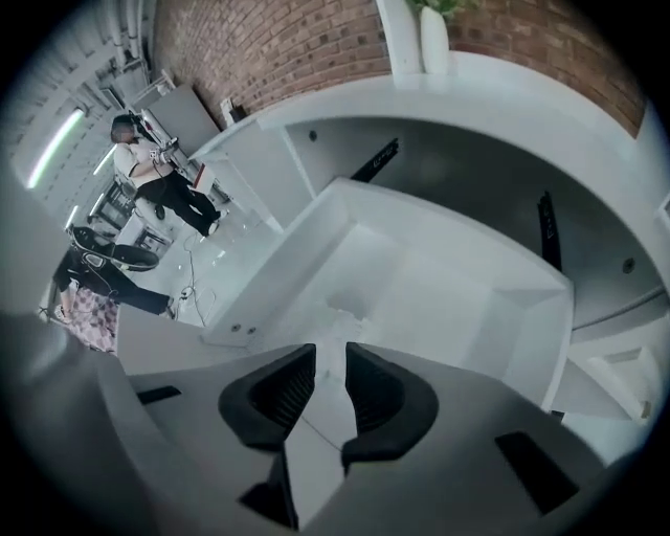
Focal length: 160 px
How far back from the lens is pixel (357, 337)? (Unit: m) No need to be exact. It's roughly 0.18m from the lens.
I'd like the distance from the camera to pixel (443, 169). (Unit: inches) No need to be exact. The camera is 13in from pixel (443, 169).
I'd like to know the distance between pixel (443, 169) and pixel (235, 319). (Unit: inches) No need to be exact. 21in or so.
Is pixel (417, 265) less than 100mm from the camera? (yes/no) No
